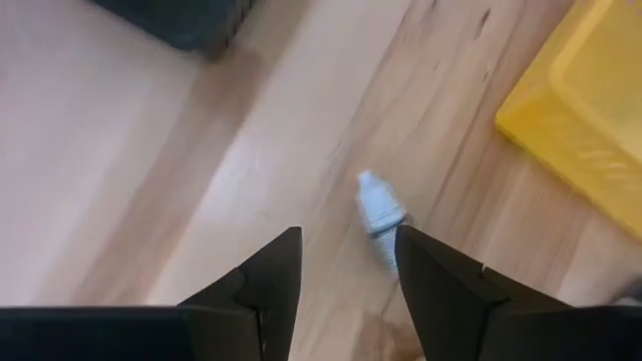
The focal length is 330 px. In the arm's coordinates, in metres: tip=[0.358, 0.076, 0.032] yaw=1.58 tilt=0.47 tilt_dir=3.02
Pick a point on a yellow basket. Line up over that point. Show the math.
Yellow basket: at (569, 114)
Spot straight below the gripper: (339, 235)
Offset right in the image: about 0.076 m
Offset up in the image: about 0.042 m
Image right, in the arm's axes = (cos(yaw), sin(yaw)) = (cos(1.58), sin(1.58)) = (-0.009, 1.000)
Image up, in the arm's axes = (-sin(yaw), cos(yaw)) = (-1.000, -0.009)
Move = offset right * image right + offset up * image up = 0.076 * (-0.009, 1.000) + 0.042 * (-1.000, -0.009) = (-0.043, 0.076) m
New position = tip + move = (0.358, 0.076) + (-0.043, 0.076) = (0.315, 0.152) m
Distance to move = sqrt((-0.043)^2 + 0.076^2) = 0.087 m
Lined up before the move (within 0.02 m)? 0.087 >= 0.02, so no
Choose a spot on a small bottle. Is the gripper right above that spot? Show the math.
Small bottle: at (384, 215)
Spot straight below the gripper: (339, 235)
Offset right in the image: about 0.020 m
Offset up in the image: about 0.009 m
Image right, in the arm's axes = (cos(yaw), sin(yaw)) = (cos(1.58), sin(1.58)) = (-0.009, 1.000)
Image up, in the arm's axes = (-sin(yaw), cos(yaw)) = (-1.000, -0.009)
Move = offset right * image right + offset up * image up = 0.020 * (-0.009, 1.000) + 0.009 * (-1.000, -0.009) = (-0.009, 0.020) m
New position = tip + move = (0.358, 0.076) + (-0.009, 0.020) = (0.349, 0.096) m
Distance to move = sqrt((-0.009)^2 + 0.020^2) = 0.022 m
Lined up (within 0.02 m)? 0.022 >= 0.02, so no
